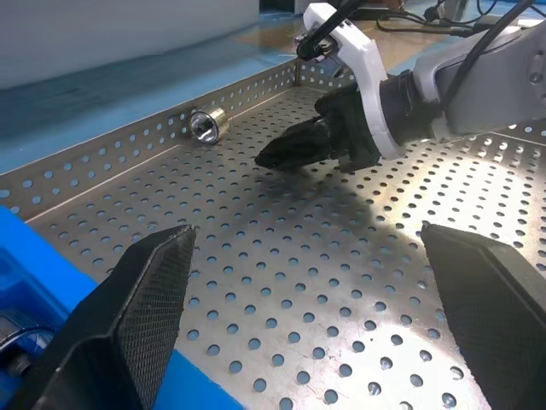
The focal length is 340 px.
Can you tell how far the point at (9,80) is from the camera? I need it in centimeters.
43.6 centimeters

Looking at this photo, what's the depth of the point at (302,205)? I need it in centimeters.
25.8 centimeters

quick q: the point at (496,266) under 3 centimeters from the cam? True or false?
false

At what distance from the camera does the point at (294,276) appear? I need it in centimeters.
20.4 centimeters

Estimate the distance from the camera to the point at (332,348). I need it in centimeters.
17.1 centimeters

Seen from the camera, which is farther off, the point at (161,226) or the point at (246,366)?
the point at (161,226)

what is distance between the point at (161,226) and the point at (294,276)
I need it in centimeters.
9.9 centimeters

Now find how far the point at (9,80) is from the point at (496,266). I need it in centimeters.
57.5 centimeters

